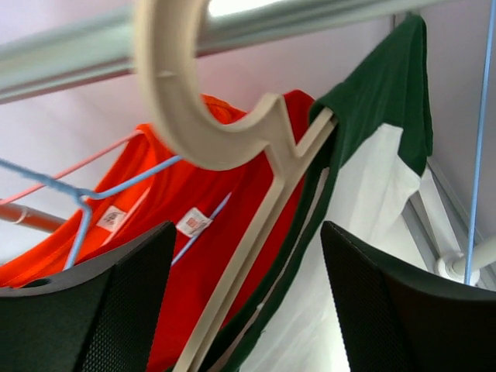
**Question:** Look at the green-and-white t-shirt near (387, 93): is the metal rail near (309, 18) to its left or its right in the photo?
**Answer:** left

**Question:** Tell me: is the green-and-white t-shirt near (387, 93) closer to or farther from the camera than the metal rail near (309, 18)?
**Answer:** farther

